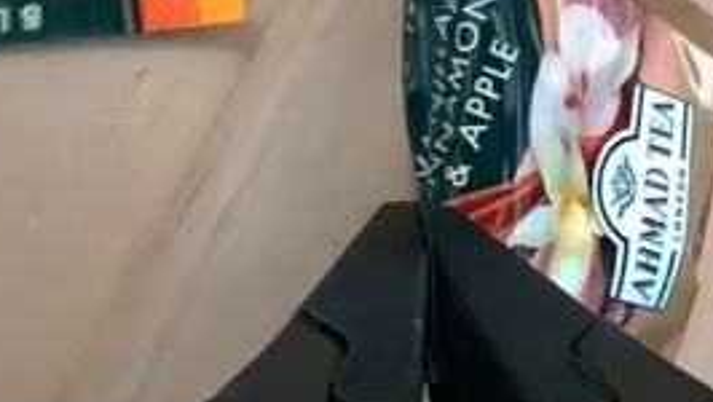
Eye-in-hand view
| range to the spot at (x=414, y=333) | 7.4 cm |
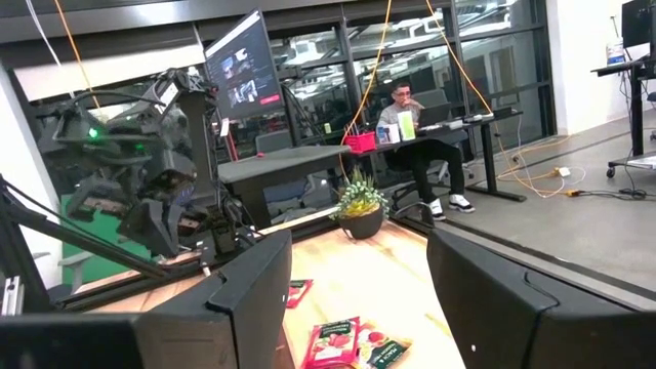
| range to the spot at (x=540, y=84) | 476.4 cm |
